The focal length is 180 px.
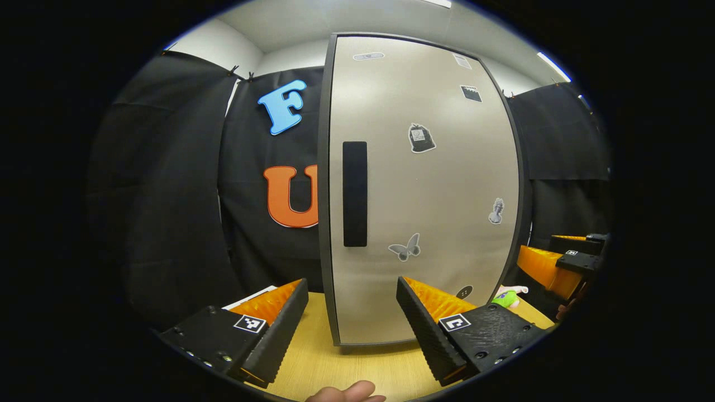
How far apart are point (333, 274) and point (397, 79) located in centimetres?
37.8

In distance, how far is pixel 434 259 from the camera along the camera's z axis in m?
0.256

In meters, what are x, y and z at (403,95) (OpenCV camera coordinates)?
(0.076, -0.193, 0.228)

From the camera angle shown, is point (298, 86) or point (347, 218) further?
point (298, 86)

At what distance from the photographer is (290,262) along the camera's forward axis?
0.714 metres

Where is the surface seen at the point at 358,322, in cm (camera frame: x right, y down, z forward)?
(0.7, 26.3, 27.3)

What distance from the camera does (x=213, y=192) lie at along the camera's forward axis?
0.633 meters

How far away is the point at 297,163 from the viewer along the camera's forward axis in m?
0.719

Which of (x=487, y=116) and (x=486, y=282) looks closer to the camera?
(x=487, y=116)

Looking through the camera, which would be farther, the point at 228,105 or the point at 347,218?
the point at 228,105

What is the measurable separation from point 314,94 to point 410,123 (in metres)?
0.747

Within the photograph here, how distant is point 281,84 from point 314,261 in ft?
3.435

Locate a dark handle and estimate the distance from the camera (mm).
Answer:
[354,192], 241 mm

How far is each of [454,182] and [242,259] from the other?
91.8 cm

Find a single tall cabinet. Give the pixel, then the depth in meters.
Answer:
(424, 185), 0.243 meters

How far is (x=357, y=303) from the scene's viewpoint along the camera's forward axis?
264 millimetres

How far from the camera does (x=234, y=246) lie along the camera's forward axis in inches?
27.82

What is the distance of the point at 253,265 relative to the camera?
71.5 cm

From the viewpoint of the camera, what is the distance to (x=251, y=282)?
28.32 inches
